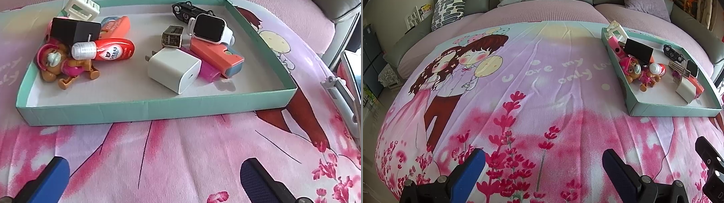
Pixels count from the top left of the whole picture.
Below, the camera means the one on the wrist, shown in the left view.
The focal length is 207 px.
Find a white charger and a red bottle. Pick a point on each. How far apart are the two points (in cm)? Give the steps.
White charger: at (172, 68), depth ≈ 20.0 cm
Red bottle: at (108, 51), depth ≈ 22.0 cm
Offset across the image ≈ 7.2 cm
Depth offset = 22.0 − 20.0 = 2.0 cm
Straight-line distance = √(offset across the image² + depth offset²) = √(7.2² + 2.0²) = 7.5 cm
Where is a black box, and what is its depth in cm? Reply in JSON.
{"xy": [74, 29], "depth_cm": 20.4}
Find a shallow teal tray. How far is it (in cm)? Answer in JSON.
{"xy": [156, 108], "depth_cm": 17.9}
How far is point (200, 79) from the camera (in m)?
0.229
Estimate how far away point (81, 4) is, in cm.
28.0
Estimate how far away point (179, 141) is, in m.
0.179
